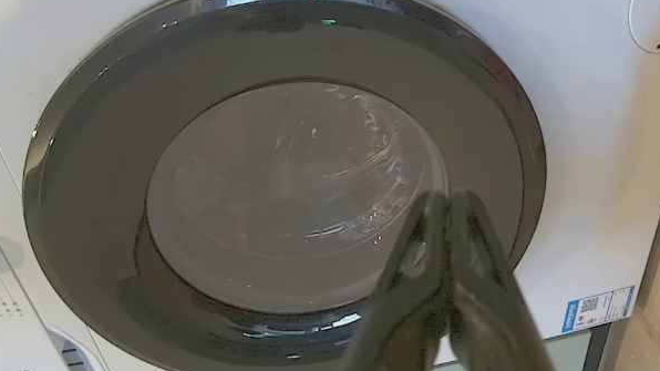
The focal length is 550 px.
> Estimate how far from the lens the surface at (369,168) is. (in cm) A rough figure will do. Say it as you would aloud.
fifty-eight centimetres
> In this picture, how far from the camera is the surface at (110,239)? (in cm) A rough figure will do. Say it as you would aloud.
fifty-four centimetres
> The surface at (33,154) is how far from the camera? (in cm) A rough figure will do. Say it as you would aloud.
forty-eight centimetres
